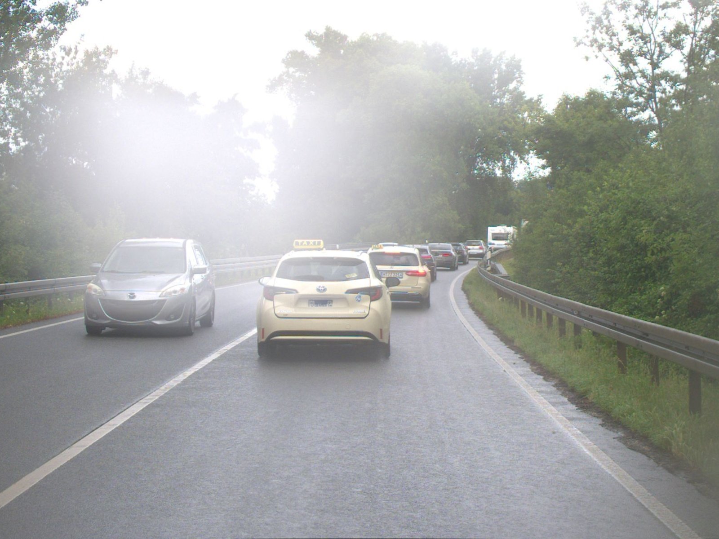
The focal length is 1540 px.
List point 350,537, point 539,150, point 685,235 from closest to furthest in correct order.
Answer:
point 350,537
point 685,235
point 539,150

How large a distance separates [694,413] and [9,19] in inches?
1812

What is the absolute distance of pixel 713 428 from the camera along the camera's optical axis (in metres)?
12.7

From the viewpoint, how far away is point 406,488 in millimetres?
9813

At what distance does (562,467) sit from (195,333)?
15.9m

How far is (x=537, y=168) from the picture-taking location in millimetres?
57489

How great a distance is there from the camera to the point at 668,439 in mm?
11545

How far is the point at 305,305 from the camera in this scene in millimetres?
19317

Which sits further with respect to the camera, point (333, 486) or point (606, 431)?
point (606, 431)

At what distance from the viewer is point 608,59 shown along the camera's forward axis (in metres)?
48.8

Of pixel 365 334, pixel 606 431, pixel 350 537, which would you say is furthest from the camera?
pixel 365 334

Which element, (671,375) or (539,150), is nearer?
(671,375)

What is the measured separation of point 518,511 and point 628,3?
40.2 meters

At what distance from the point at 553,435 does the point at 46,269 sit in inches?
1001

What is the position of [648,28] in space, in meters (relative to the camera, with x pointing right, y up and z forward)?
(8.68, 7.20, 46.20)

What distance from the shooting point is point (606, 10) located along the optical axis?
4786cm

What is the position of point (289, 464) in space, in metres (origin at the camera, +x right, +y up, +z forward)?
(-0.51, -1.39, 11.04)

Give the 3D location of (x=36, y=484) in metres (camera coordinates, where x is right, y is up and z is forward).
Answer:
(-2.07, -1.37, 9.88)

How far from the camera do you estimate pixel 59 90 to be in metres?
61.1

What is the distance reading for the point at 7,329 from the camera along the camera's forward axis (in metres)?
26.4

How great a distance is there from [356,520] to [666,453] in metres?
3.56

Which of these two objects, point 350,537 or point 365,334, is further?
point 365,334

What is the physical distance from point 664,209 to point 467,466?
13.1m
